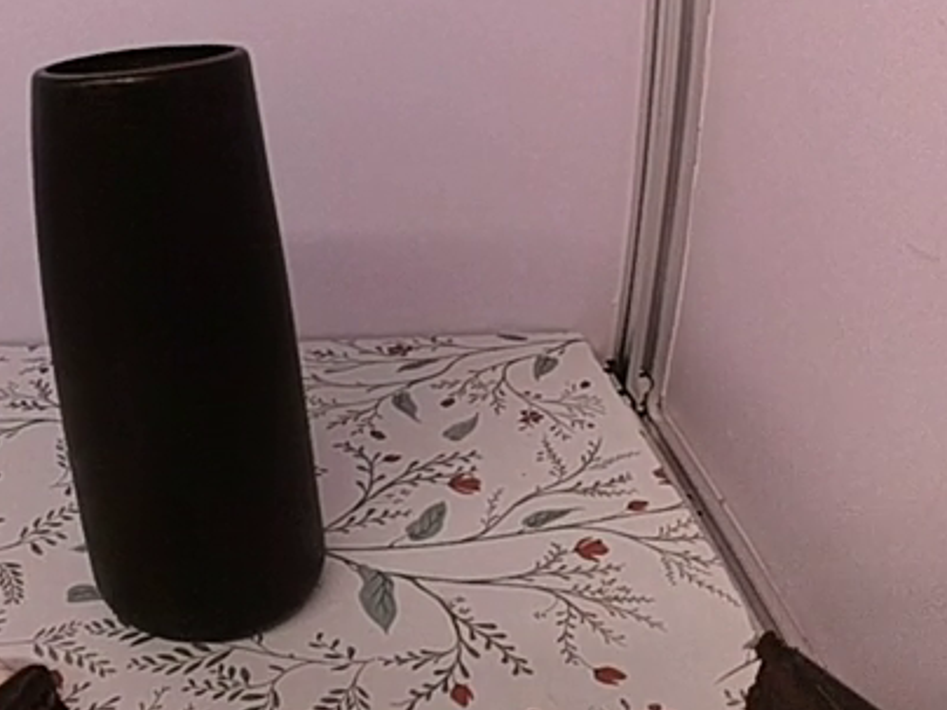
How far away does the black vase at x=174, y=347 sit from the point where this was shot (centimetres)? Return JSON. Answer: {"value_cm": 23.7}
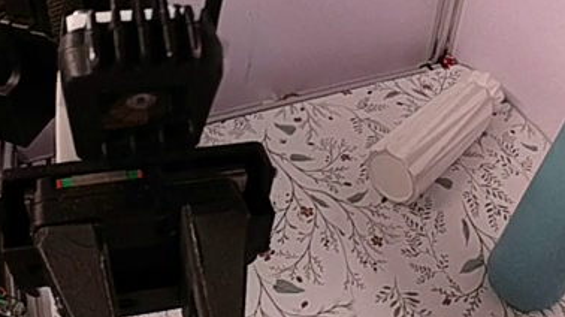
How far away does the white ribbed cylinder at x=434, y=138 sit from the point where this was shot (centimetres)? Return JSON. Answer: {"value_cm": 59.2}
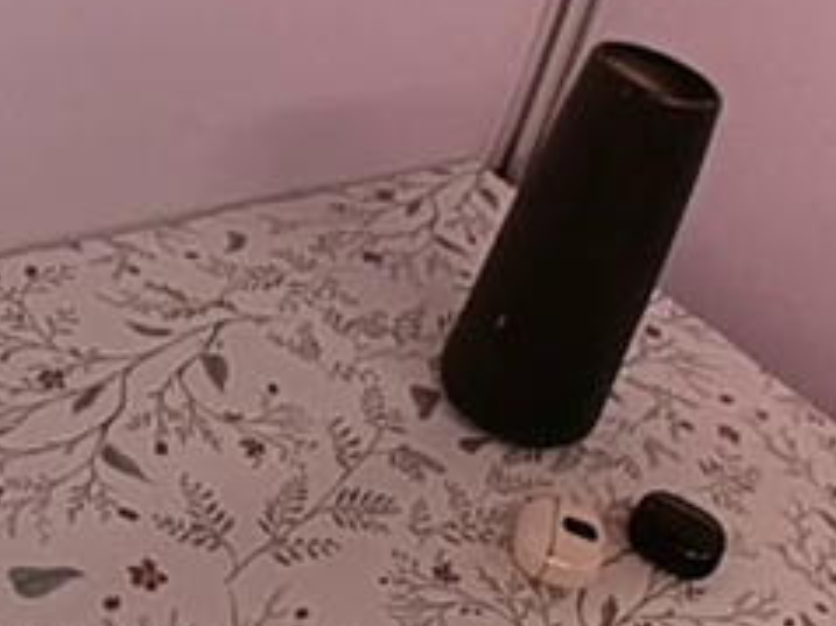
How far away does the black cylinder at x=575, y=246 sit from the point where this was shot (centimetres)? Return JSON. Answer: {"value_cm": 58.3}
